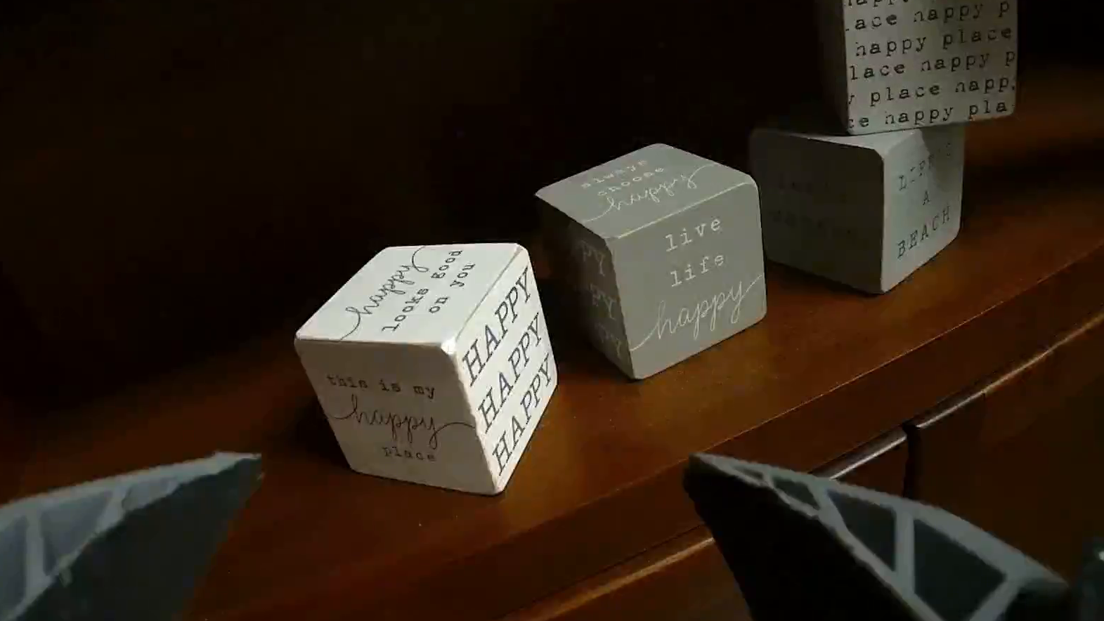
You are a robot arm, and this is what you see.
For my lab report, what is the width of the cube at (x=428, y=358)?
11.0 cm
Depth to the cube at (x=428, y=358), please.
24.9 cm
